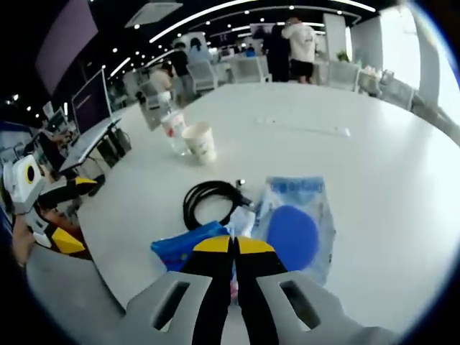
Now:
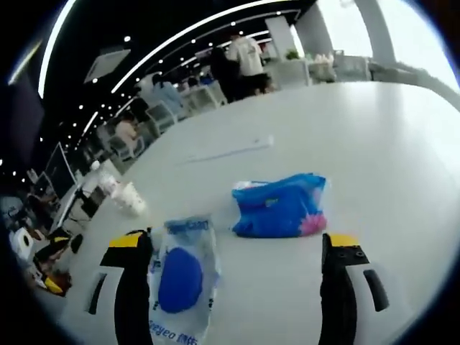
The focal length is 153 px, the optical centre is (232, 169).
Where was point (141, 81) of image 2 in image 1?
[183, 37]
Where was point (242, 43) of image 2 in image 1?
[303, 29]
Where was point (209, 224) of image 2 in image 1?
[323, 187]
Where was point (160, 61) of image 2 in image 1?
[207, 22]
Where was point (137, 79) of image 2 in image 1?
[179, 34]
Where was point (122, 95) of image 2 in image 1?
[159, 46]
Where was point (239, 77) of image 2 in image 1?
[290, 60]
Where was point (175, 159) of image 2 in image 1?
[246, 117]
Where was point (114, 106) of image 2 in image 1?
[148, 55]
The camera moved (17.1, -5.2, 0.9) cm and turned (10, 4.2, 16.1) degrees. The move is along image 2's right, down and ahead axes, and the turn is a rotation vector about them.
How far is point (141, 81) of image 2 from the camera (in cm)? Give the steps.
Match in image 1: (183, 37)
Lens distortion: too large to triangulate
Depth ≈ 263.0 cm
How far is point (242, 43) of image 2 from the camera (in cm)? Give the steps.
Match in image 1: (303, 29)
Lens distortion: too large to triangulate
Depth ≈ 165.0 cm
